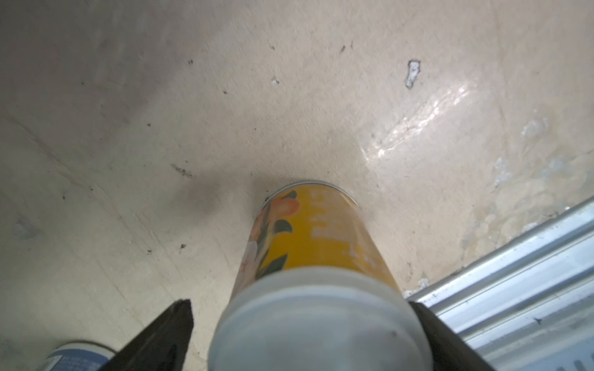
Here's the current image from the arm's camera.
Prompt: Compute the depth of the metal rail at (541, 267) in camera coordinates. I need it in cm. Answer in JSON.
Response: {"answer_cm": 13.7}

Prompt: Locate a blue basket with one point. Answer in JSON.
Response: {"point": null}

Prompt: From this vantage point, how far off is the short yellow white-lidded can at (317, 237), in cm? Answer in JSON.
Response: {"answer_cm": 7.7}

